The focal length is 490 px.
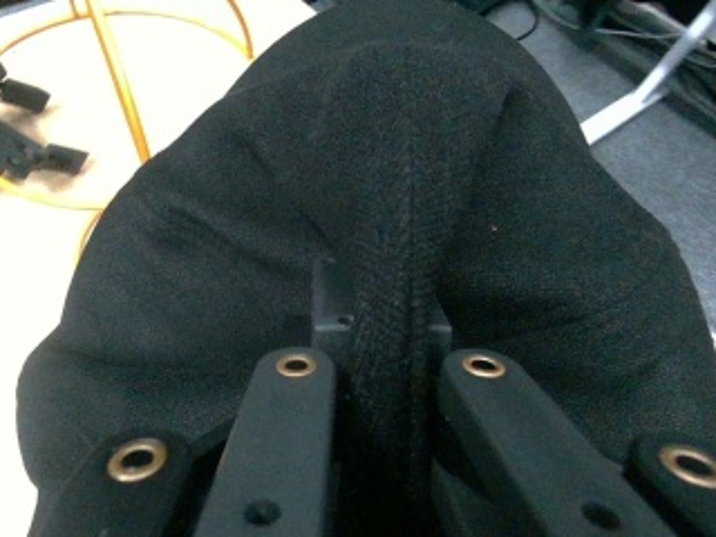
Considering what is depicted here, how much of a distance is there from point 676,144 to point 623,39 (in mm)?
478

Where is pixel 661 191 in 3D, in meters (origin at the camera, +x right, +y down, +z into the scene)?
(0.840, -0.215, 1.434)

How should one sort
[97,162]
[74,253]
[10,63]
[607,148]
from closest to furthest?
[74,253]
[97,162]
[10,63]
[607,148]

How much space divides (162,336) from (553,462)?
100mm

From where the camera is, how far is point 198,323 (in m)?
0.12

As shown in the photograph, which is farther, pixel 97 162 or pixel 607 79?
pixel 607 79

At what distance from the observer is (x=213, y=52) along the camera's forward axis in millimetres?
538

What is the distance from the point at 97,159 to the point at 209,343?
0.40 meters

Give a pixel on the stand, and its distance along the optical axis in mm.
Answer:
[23, 95], 434 mm

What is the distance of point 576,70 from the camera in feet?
5.39

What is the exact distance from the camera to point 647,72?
1695 millimetres

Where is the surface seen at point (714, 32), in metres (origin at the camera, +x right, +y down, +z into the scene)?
(0.874, -0.582, 1.284)

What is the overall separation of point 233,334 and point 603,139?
1.61 meters

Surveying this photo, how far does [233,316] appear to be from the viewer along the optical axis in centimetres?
12.4

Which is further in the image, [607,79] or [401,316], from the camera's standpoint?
[607,79]

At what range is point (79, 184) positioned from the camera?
1.403 feet

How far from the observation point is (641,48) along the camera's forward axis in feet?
5.76

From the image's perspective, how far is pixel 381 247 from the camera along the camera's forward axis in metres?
0.09
